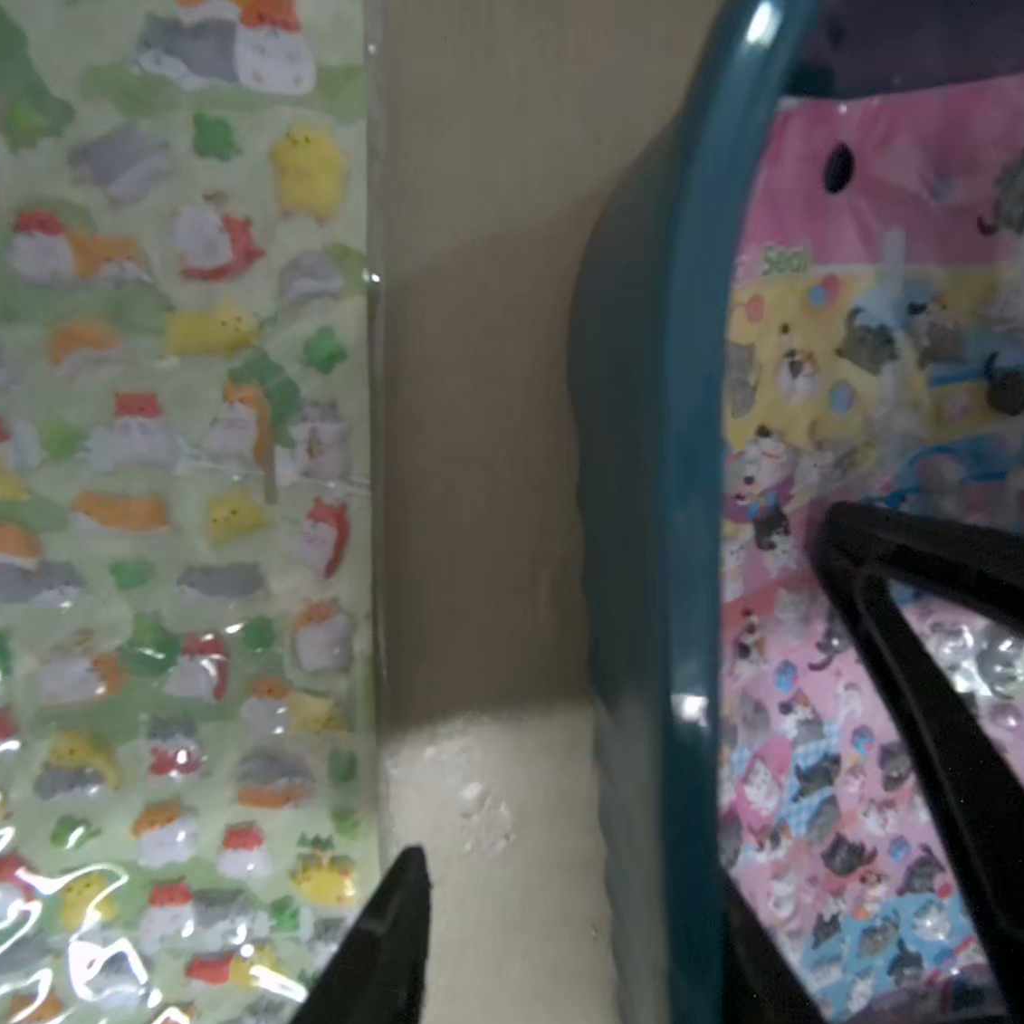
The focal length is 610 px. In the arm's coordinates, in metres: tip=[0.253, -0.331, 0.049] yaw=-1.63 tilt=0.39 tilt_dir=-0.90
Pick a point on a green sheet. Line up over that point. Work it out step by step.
Green sheet: at (47, 526)
Where the gripper would land: (509, 751)
Error right in the image ~ -0.073 m
Error up in the image ~ 0.050 m
Image right, in the arm's axes = (cos(yaw), sin(yaw)) = (cos(-1.63), sin(-1.63)) = (-0.059, -0.998)
Image up, in the arm's axes = (-sin(yaw), cos(yaw)) = (0.998, -0.059)
Move = error right * image right + error up * image up = -0.073 * (-0.059, -0.998) + 0.050 * (0.998, -0.059) = (0.054, 0.070) m
Goal = tip + move = (0.253, -0.331) + (0.054, 0.070) = (0.307, -0.261) m
Length of the move = sqrt(0.054**2 + 0.070**2) = 0.088 m
Lined up to begin with (within 0.02 m)? 0.088 >= 0.02, so no
